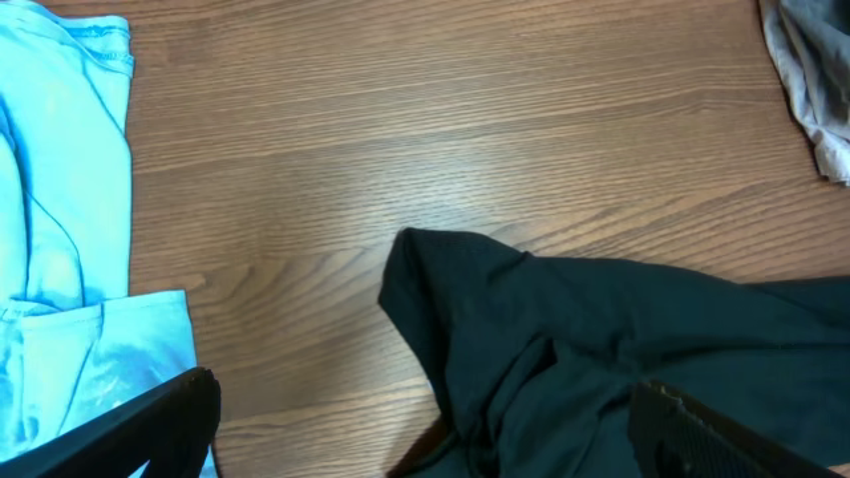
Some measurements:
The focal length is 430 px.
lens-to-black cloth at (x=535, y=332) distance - 379 mm
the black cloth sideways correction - right 96 mm
